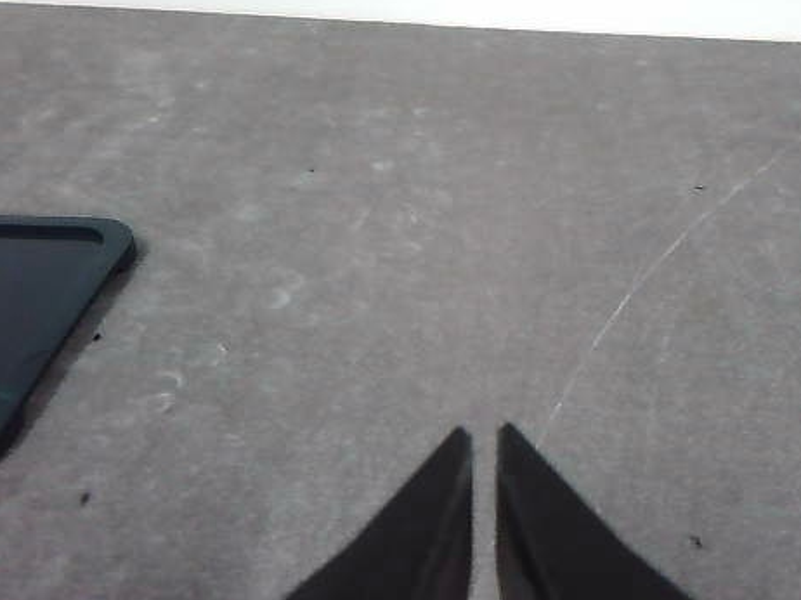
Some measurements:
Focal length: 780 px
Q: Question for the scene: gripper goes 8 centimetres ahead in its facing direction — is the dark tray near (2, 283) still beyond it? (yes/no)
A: Yes.
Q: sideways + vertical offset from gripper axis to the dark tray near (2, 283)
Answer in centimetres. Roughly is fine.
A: left 20, down 6
